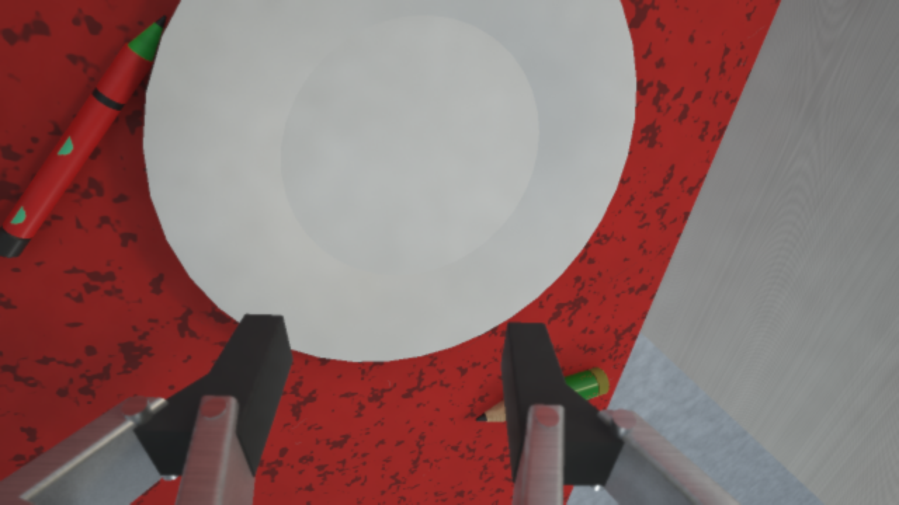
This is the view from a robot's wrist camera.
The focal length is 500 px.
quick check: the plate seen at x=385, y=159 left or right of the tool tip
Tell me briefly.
left

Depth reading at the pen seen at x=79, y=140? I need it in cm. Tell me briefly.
I'd say 15.0 cm.

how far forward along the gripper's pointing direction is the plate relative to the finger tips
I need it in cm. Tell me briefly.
The plate is 9.0 cm ahead.

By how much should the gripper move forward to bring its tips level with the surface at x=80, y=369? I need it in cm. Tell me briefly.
Approximately 4.0 cm.

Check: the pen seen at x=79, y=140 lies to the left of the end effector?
yes

